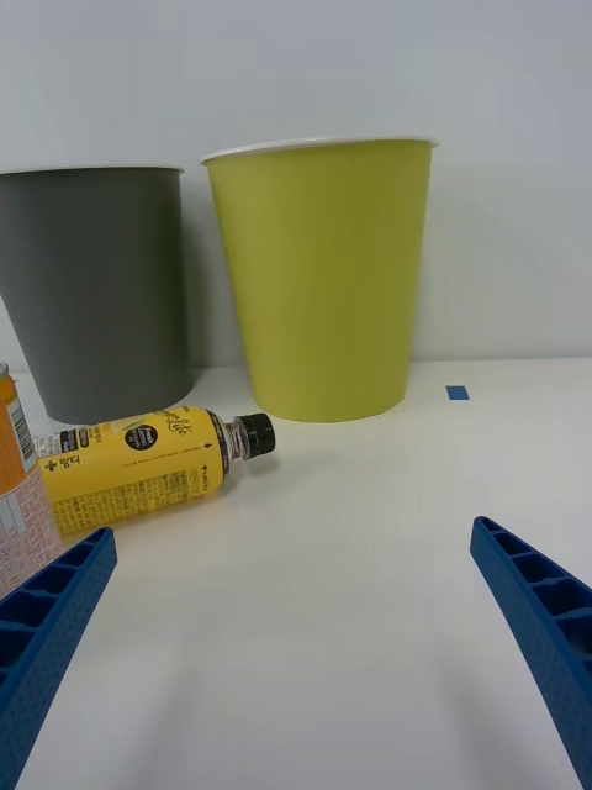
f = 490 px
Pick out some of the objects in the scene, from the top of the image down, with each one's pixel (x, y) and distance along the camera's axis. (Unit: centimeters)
- yellow-green bucket: [322, 238], 38.1 cm
- dark gray bucket: [91, 280], 42.7 cm
- blue square sticker: [454, 391], 49.7 cm
- yellow bottle: [95, 477], 29.0 cm

